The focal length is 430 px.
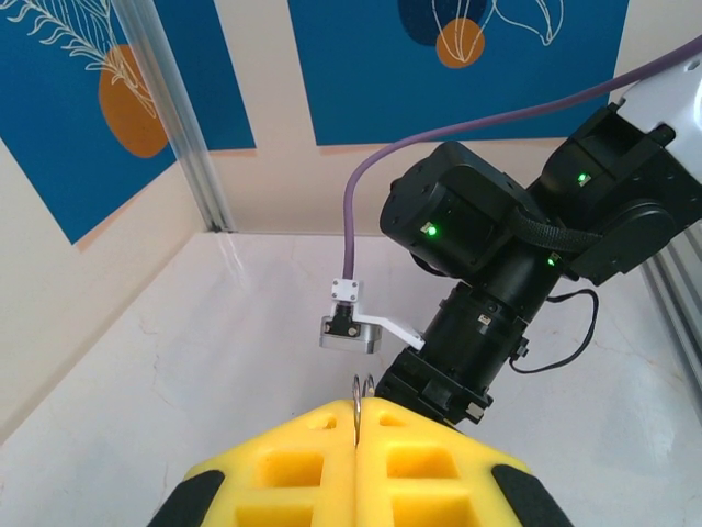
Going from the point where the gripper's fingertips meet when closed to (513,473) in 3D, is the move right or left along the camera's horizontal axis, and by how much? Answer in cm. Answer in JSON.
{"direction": "right", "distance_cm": 2.2}

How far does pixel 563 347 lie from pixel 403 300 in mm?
197

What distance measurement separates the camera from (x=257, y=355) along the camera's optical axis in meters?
0.53

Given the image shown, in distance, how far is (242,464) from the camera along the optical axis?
0.07 metres

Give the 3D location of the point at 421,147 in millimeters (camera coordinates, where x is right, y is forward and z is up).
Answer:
(108, 662, 177)

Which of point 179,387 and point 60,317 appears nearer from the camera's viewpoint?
point 179,387

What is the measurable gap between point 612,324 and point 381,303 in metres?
0.27

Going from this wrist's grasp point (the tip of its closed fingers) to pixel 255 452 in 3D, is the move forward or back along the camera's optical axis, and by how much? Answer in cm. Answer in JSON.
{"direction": "back", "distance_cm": 2.4}

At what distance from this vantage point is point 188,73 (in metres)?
0.69

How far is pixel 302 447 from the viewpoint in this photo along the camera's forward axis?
71mm

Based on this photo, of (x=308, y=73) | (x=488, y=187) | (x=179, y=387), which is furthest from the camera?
(x=308, y=73)

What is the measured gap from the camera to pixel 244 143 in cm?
74.0

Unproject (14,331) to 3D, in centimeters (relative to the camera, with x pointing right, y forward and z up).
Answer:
(-39.2, 49.6, -7.9)

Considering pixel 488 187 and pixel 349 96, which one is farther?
pixel 349 96

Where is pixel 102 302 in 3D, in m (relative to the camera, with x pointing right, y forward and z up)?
(-0.355, 0.609, -0.056)

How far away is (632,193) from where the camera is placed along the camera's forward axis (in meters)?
0.23

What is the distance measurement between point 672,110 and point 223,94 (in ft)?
2.08

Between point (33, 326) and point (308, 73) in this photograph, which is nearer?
point (33, 326)

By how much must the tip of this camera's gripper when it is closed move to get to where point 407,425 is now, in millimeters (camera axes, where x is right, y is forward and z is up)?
(8, -16, 6)

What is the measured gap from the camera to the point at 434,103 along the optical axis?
61.8 cm

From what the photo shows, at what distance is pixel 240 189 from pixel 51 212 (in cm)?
32.7

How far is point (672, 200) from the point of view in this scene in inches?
9.11

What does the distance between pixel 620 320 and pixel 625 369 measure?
2.84 inches

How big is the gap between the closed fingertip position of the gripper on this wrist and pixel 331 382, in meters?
0.40

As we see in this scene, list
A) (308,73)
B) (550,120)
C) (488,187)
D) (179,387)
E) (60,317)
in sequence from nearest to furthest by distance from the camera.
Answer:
(488,187) < (179,387) < (60,317) < (550,120) < (308,73)

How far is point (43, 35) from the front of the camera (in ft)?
1.70

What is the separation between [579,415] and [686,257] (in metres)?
0.30
